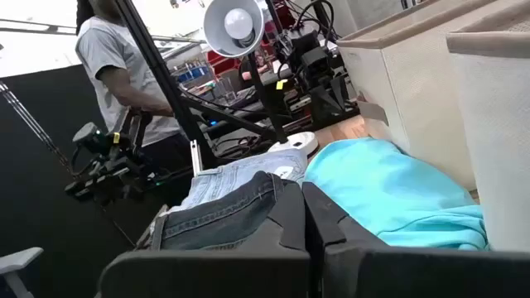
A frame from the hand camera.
### The dark jeans at pixel column 214, row 226: left or right of the hand? Reply in plain English.
left

### From the wrist camera's point of view, how high or low is the dark jeans at pixel column 214, row 226 relative to the gripper's aim? Reply in plain English.
I'd say 15.4 cm down.

